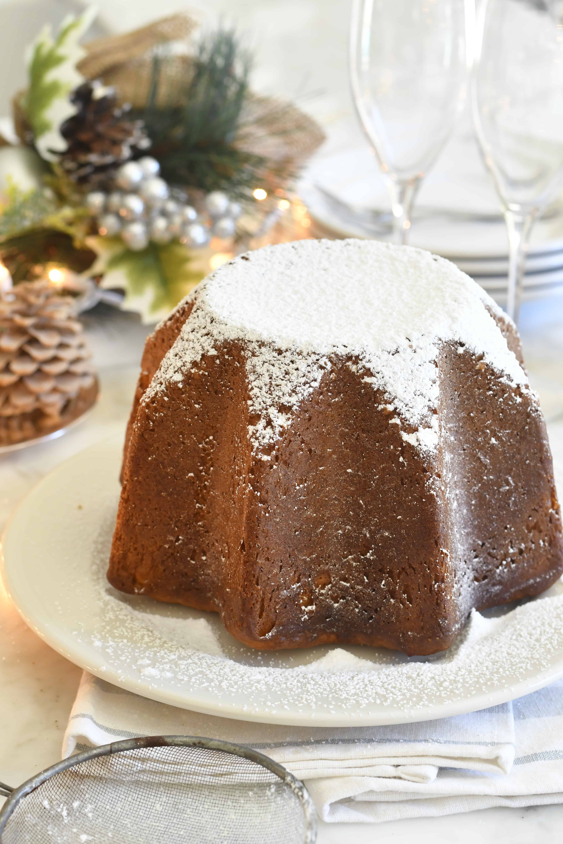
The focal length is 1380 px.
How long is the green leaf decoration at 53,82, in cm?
10.5 centimetres
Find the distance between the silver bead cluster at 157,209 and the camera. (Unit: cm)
101.7 centimetres
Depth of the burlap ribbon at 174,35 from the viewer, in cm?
109.6 centimetres
